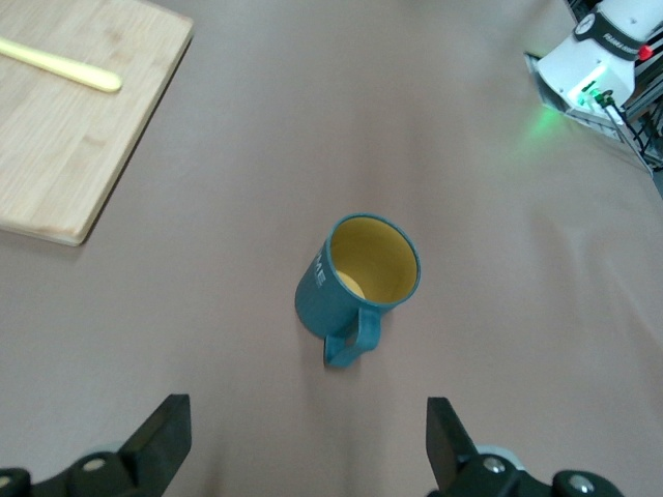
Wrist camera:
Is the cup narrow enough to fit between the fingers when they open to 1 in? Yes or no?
No

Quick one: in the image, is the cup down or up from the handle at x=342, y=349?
Up

